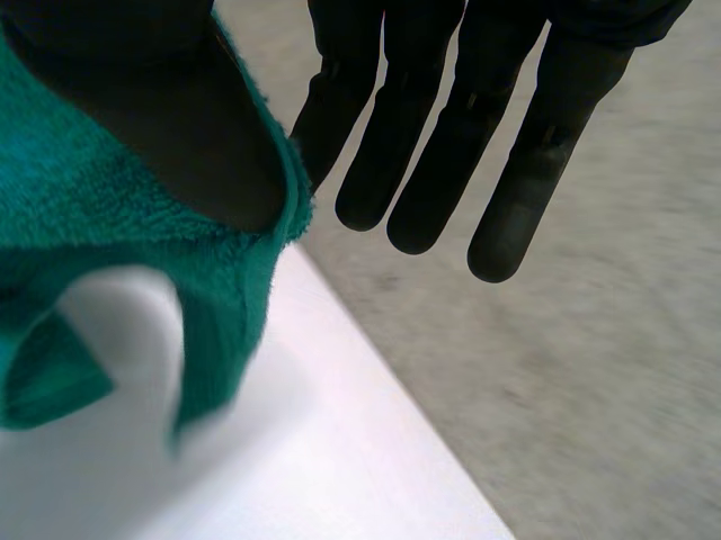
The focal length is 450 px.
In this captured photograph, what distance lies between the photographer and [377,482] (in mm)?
404

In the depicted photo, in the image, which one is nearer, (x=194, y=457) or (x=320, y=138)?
(x=320, y=138)

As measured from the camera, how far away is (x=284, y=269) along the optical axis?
542 mm

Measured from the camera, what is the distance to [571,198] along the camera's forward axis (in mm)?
498

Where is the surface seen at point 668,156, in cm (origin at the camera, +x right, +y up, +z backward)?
(32.8, 11.5, -46.2)

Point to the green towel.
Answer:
(103, 225)

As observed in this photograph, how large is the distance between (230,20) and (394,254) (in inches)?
15.69

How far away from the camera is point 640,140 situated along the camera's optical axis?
470mm

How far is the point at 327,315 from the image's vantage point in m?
0.548

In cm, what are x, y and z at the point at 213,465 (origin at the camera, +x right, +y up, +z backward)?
(-9.5, -13.2, -29.3)

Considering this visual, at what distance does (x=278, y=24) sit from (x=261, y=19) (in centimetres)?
2.7

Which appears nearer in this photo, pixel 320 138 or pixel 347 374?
pixel 320 138

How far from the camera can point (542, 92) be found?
0.111 m

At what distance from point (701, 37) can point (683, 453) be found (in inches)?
17.32

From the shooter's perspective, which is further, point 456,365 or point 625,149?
point 456,365

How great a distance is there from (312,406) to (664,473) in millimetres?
408

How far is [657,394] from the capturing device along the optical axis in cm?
48.7

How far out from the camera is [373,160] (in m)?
0.136
